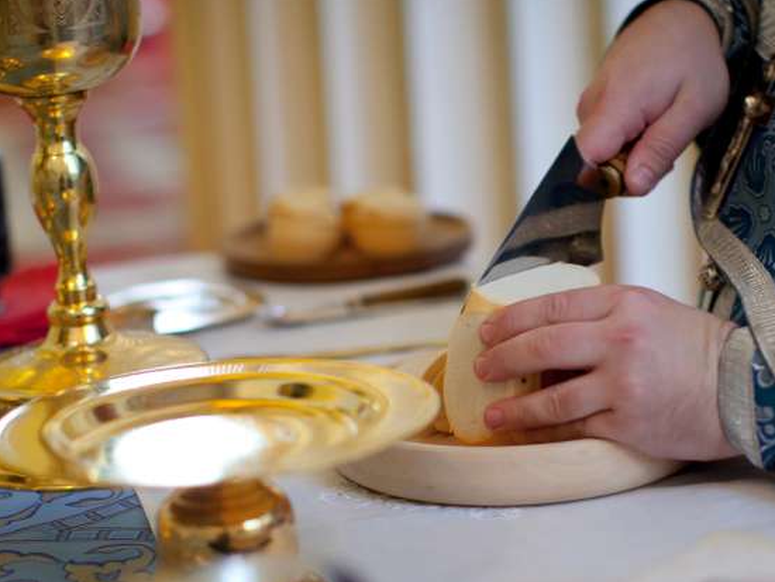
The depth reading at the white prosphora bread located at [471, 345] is 4 feet.
